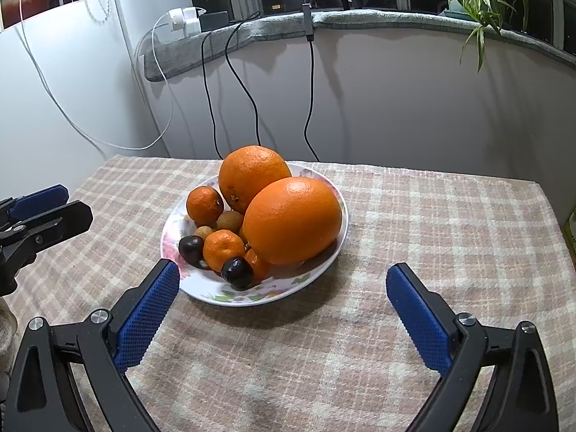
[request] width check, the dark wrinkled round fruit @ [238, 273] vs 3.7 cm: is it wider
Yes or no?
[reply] No.
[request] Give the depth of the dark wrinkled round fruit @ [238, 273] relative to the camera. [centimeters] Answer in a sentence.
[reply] Its depth is about 18.5 cm.
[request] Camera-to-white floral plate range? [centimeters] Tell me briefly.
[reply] Close to 19.4 cm.
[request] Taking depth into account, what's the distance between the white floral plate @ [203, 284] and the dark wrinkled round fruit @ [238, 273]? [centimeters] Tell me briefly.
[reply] 3.6 cm or so.
